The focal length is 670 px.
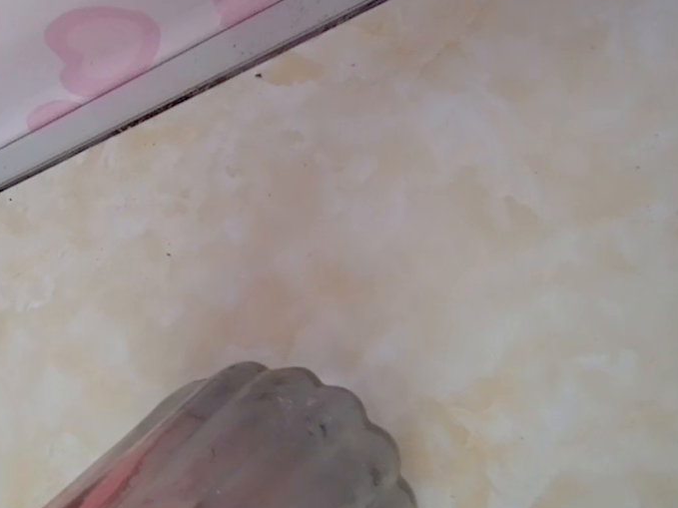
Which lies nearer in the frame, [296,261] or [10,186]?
[296,261]

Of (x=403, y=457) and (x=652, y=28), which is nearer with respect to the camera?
(x=403, y=457)

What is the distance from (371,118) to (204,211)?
0.264 feet

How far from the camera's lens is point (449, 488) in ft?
0.87

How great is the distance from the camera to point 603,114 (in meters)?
0.29

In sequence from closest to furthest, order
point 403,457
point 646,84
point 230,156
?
point 403,457, point 646,84, point 230,156

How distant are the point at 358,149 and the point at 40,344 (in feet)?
0.56

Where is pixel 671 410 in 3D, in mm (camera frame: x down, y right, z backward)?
(51, 106, -263)

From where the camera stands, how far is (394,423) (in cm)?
27.4

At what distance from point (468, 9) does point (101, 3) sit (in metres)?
0.16

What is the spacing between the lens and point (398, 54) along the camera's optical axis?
1.029 ft

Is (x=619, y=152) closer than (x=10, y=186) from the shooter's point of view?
Yes

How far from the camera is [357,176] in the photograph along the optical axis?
302mm

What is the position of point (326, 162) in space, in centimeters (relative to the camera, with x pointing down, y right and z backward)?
(-3.6, -0.9, -30.6)

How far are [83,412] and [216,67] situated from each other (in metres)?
0.17

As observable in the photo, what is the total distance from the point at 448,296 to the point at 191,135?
5.34 inches

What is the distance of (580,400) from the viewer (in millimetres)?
268

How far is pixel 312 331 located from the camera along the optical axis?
28.8cm

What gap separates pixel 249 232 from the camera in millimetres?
304

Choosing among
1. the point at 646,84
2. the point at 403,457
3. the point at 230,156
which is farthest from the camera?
the point at 230,156

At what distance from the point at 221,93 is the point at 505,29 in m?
0.12

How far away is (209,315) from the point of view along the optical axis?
0.30 m

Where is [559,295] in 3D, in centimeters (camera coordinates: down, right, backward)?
(1.6, 7.5, -27.8)
